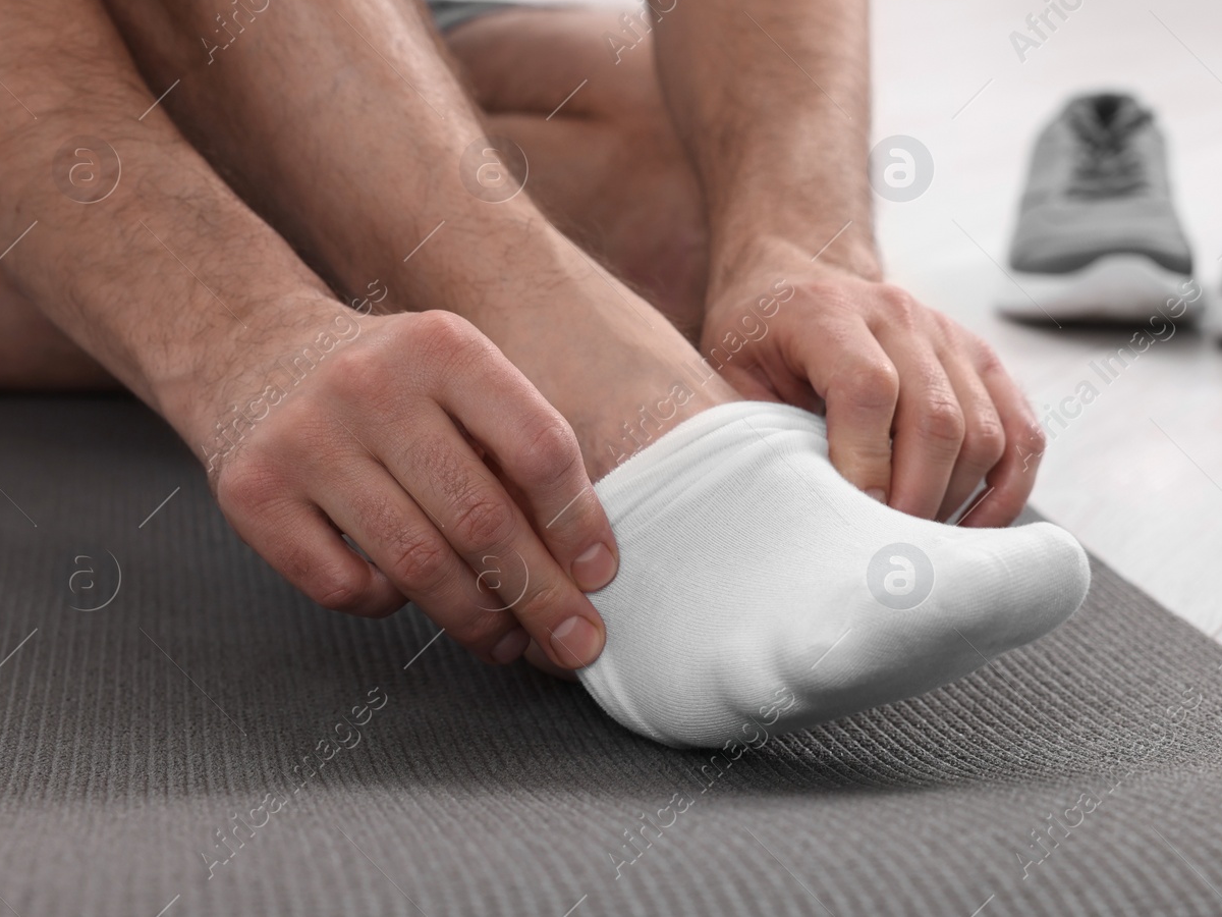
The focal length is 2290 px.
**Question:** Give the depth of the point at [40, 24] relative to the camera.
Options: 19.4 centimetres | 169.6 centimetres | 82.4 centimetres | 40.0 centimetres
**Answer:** 82.4 centimetres

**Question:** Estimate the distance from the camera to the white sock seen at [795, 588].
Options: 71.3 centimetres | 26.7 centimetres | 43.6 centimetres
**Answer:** 71.3 centimetres

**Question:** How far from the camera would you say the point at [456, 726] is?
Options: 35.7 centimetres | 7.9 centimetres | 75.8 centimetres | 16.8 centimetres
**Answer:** 75.8 centimetres

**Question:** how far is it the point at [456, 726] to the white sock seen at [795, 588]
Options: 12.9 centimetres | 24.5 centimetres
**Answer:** 12.9 centimetres

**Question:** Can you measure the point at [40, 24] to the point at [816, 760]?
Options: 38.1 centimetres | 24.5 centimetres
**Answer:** 38.1 centimetres

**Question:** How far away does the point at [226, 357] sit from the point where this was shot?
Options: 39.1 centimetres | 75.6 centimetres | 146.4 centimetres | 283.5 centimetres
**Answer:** 75.6 centimetres

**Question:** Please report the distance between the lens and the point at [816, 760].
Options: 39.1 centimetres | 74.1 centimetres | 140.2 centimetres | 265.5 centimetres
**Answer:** 74.1 centimetres

